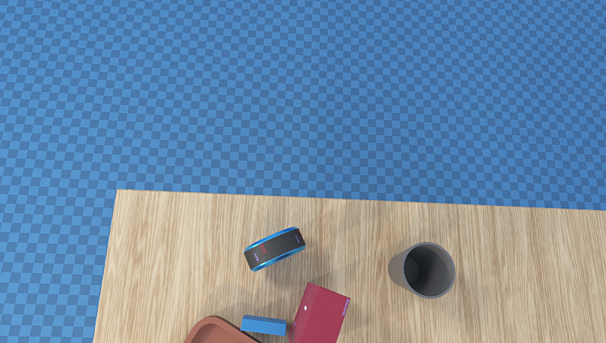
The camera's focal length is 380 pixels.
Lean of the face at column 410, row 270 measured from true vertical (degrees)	90
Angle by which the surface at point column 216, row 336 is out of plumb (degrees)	90
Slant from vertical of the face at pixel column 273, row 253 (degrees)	83
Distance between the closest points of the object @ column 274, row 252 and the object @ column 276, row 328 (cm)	6.1
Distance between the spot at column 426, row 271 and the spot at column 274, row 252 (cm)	23.4
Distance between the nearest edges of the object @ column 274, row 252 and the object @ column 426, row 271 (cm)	12.8
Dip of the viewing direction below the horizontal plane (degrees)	75
